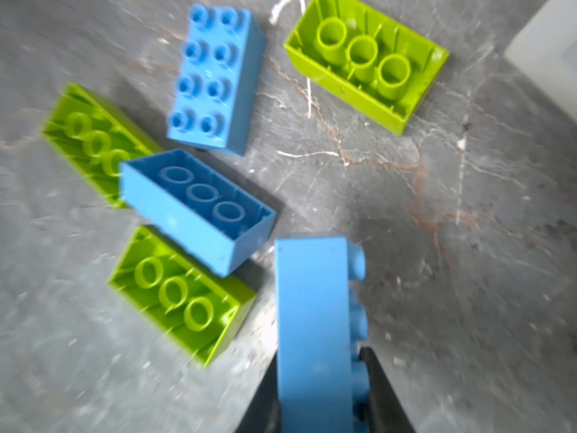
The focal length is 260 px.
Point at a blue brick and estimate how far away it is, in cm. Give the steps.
Pixel: (310, 295)
Opposite edges: (277, 343), (366, 338)
Apparent span = sqrt((366 - 277)^2 + (343 - 338)^2) = 89 px
Actual span ≈ 2.4 cm
Depth = focal length * actual span / apparent span = 260 * 2.4 / 89 = 7.0 cm
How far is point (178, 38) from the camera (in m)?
0.154
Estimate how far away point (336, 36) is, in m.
0.121
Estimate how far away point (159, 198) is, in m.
0.116
